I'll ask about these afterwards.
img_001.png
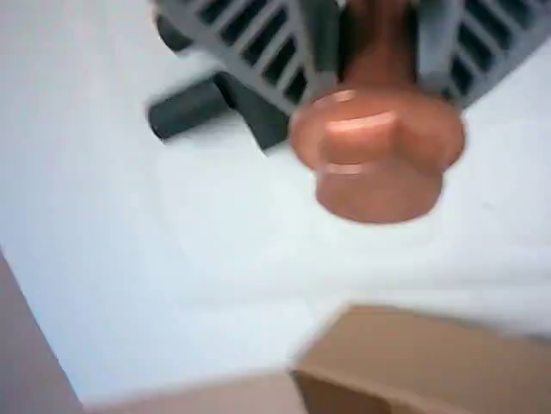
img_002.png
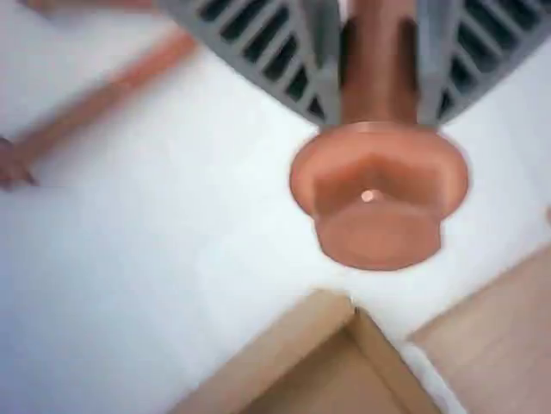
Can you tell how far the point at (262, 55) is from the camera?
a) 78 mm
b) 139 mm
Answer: a)
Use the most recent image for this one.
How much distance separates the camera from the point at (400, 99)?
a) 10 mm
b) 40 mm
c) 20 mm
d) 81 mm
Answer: d)
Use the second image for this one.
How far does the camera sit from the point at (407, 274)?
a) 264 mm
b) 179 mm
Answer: a)
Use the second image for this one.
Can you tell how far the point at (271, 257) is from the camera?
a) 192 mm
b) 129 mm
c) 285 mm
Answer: c)
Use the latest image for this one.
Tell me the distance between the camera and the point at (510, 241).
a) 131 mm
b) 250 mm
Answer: b)
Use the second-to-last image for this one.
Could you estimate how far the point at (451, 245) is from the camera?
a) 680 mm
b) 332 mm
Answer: b)
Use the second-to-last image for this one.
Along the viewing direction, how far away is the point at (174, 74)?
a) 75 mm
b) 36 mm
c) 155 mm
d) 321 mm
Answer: d)
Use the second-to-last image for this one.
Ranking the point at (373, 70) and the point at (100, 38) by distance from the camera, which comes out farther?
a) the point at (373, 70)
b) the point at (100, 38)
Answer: b)
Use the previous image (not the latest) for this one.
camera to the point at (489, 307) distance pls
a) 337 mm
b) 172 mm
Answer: a)
